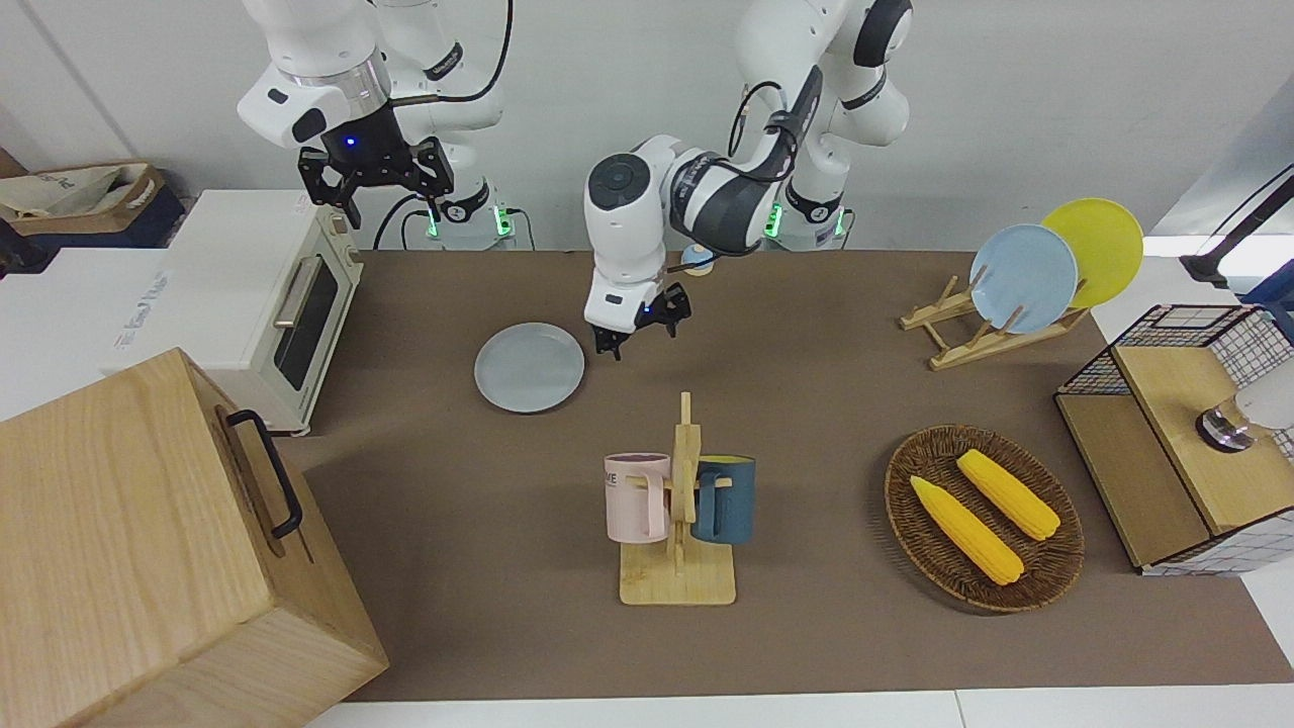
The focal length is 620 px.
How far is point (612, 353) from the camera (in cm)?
94.0
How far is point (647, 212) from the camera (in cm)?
67.6
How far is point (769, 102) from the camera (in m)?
0.77
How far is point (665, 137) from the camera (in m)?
0.74
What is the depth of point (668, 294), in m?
0.89
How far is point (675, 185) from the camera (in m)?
0.71
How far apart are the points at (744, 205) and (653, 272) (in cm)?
14.1
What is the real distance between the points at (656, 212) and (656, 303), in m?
0.17
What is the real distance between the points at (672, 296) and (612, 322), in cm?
15.5
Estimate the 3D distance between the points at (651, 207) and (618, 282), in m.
0.12
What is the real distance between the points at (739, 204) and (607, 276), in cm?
18.5
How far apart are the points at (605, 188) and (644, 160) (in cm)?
5.8
